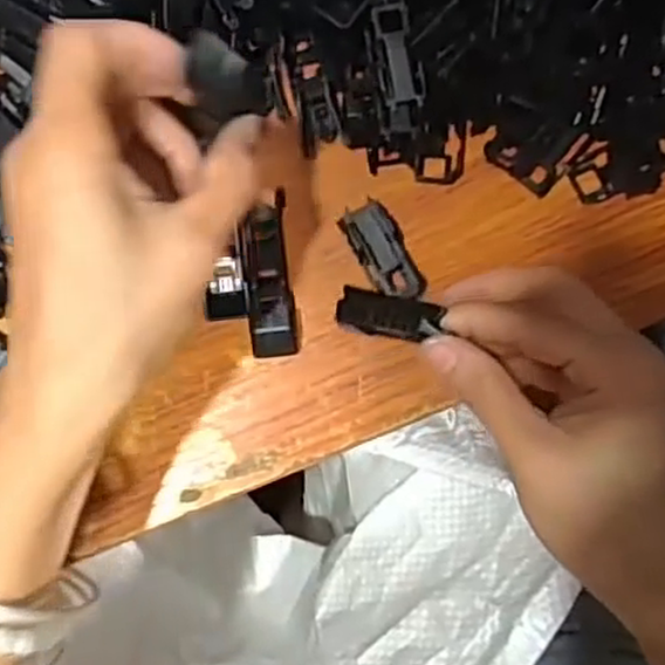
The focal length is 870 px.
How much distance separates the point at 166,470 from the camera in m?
0.354

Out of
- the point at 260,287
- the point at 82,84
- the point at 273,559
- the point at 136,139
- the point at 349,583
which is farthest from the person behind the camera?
the point at 273,559

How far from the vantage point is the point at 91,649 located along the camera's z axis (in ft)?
1.532

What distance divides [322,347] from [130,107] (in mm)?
129

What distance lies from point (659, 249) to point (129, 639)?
13.68 inches

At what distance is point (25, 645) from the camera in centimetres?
25.8

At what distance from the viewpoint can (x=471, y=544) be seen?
0.399 meters

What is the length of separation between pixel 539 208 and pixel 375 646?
20.3 cm

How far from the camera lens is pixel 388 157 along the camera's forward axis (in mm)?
368

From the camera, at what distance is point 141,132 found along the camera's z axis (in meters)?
0.283

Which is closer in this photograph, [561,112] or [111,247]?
[111,247]

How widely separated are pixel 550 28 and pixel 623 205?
3.19 inches

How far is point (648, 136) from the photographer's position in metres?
0.360

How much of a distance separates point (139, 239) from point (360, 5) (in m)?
0.144

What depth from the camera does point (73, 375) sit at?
248 mm

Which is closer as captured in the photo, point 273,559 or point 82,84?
point 82,84

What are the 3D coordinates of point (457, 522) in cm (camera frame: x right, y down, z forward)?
(5.7, 8.7, 41.2)

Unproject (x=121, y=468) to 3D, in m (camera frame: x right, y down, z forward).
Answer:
(-0.086, 0.055, 0.353)

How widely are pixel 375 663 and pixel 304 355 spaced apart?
0.140 meters

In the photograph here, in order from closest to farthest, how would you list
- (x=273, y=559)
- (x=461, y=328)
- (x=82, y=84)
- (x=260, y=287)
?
(x=82, y=84) < (x=461, y=328) < (x=260, y=287) < (x=273, y=559)

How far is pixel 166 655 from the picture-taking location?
49.2 centimetres

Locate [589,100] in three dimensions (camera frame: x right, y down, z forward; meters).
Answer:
(0.102, -0.093, 0.349)

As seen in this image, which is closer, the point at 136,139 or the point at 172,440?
the point at 136,139
